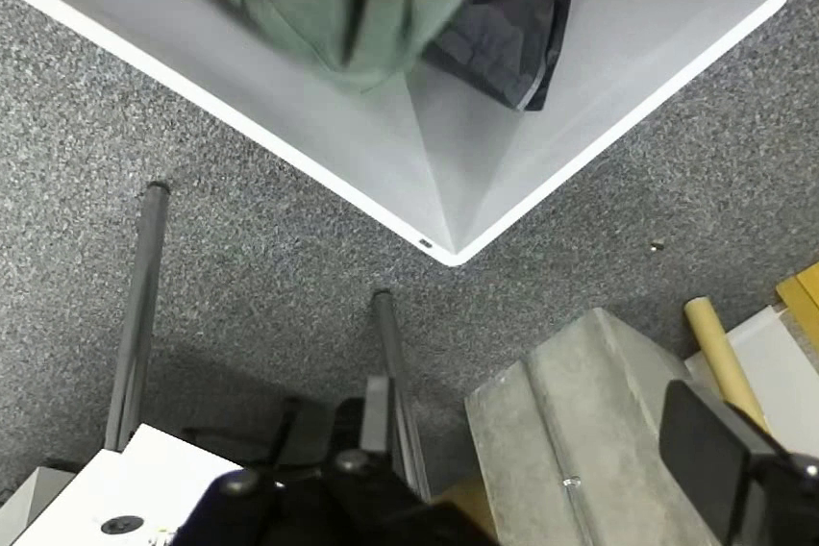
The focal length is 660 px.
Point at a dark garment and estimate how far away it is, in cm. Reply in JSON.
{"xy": [494, 48], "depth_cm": 72.8}
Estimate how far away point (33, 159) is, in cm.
136.2
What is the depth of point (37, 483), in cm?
217.2
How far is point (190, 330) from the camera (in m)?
1.836
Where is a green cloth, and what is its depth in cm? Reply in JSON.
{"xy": [354, 22], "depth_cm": 70.3}
